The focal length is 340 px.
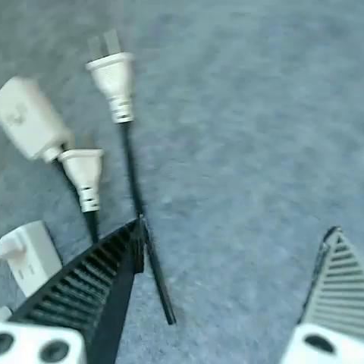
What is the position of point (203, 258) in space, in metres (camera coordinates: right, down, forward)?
(0.013, 0.045, 0.202)

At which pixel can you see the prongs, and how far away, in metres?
[115, 42], 0.201 metres

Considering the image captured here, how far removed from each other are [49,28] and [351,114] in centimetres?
18.3

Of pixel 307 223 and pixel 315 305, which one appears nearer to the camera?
pixel 315 305

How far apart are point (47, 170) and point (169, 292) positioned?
116 mm

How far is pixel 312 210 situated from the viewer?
0.589 feet

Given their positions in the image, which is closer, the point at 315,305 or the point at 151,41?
the point at 315,305

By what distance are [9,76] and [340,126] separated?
209mm

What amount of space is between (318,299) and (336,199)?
0.324 feet

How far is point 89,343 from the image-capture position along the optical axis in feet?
0.25

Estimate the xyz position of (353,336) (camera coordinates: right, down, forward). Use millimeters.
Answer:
(38, 34, 79)

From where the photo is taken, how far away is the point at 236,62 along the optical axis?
18.1 centimetres

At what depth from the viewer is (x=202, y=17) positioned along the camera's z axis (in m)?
0.18

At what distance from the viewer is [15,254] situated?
22.6 cm

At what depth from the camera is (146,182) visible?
0.21m

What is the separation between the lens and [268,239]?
0.618 feet

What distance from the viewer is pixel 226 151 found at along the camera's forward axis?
0.19 metres
